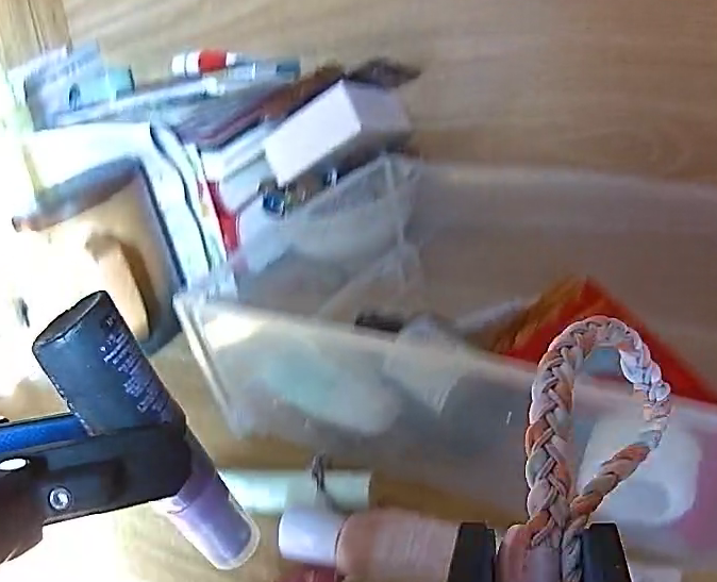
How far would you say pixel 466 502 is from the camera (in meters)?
0.244

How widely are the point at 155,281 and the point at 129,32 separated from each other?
0.284 metres

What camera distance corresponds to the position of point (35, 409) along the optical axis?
1.310ft

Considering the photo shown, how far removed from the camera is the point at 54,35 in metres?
0.562

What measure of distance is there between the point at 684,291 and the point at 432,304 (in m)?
0.143

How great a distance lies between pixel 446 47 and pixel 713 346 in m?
0.258

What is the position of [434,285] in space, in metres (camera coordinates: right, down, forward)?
(0.046, -0.003, 0.397)

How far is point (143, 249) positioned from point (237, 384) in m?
0.135

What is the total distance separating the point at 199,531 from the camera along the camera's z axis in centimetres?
17.2

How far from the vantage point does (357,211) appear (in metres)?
0.371

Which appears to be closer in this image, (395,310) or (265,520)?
(265,520)

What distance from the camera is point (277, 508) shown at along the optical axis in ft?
0.849

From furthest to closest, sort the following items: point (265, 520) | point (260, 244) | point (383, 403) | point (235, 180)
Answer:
1. point (235, 180)
2. point (260, 244)
3. point (265, 520)
4. point (383, 403)

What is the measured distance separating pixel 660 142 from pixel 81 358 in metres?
0.352

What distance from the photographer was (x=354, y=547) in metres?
0.221

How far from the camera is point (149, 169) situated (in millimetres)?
408

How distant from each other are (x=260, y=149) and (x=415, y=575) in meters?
0.311

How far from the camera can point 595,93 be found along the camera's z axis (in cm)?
38.0

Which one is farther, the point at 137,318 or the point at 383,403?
the point at 137,318

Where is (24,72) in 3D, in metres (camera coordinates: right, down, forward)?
(-0.312, -0.201, 0.520)

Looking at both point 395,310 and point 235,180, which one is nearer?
point 395,310

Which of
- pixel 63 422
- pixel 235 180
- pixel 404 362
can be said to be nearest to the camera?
pixel 63 422

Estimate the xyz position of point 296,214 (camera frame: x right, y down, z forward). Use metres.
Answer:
(-0.032, -0.039, 0.333)
